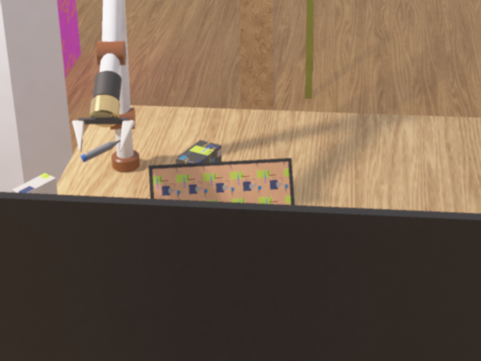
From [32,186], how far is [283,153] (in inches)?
29.96

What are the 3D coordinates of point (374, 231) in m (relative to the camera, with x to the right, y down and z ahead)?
(0.208, 0.079, 1.650)

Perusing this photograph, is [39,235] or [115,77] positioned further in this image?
[115,77]

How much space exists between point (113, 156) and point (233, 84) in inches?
102.06

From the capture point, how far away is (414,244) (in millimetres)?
1654

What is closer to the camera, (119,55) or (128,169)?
(119,55)

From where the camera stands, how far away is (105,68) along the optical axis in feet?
7.771

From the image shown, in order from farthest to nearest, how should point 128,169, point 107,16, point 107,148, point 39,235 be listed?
point 128,169 > point 107,16 > point 107,148 > point 39,235

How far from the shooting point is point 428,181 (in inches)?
105.38

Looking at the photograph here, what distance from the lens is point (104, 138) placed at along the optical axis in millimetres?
2916

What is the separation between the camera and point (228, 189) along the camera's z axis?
2.403 meters

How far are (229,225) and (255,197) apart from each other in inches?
28.86

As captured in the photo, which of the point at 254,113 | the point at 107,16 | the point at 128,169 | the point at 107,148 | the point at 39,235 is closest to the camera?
the point at 39,235

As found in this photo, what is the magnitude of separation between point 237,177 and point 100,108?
34.9 cm

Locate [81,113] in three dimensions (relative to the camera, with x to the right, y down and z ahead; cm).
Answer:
(-74.9, -31.3, 501.7)

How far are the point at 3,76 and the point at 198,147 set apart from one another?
1.014 m

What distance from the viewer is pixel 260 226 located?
167.0 cm

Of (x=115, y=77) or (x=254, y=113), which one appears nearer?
(x=115, y=77)

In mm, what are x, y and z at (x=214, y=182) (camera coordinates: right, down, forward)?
(-58, 4, 2403)

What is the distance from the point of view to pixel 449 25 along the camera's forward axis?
596.3 cm

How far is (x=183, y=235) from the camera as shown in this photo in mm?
1694

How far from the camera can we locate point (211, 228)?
66.19 inches

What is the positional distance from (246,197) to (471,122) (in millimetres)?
871
